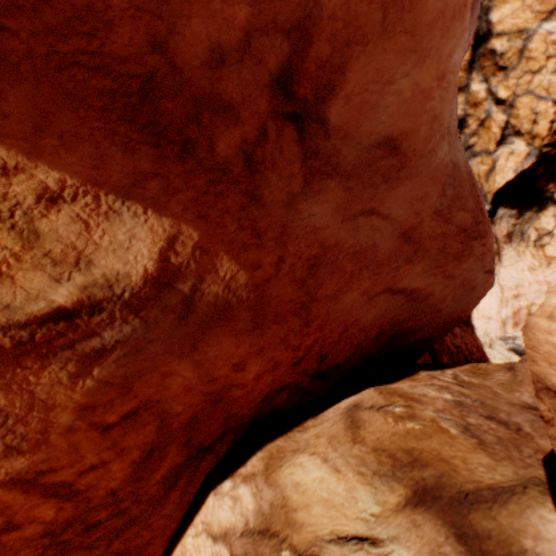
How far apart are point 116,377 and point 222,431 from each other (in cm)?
181

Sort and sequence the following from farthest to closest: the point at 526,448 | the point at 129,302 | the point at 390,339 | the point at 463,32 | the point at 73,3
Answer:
the point at 390,339 → the point at 463,32 → the point at 526,448 → the point at 129,302 → the point at 73,3

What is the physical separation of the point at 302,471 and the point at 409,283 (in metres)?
2.99

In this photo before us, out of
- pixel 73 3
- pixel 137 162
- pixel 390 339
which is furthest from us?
pixel 390 339

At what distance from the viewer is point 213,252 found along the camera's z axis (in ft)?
12.4

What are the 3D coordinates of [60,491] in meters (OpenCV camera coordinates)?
(-1.88, 1.83, 4.04)

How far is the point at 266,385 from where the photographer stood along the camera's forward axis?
5.14 meters

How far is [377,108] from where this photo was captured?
4.27 meters

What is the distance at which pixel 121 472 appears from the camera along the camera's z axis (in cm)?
436

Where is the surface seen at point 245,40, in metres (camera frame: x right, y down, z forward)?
(-0.26, -1.89, 3.21)

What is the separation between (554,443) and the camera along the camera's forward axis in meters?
2.13

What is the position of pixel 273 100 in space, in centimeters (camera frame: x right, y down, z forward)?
(-4, -159, 363)

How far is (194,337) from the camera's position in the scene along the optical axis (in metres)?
4.02

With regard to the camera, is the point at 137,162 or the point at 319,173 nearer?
the point at 137,162

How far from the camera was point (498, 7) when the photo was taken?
18696mm

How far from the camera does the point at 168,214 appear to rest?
347 cm

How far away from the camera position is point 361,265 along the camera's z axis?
203 inches

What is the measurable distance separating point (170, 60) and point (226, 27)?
0.50 meters

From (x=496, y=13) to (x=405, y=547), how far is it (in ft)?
76.7

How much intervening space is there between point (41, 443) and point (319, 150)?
350cm

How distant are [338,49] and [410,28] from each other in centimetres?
86

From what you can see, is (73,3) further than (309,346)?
No

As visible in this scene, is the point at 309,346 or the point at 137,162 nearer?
the point at 137,162
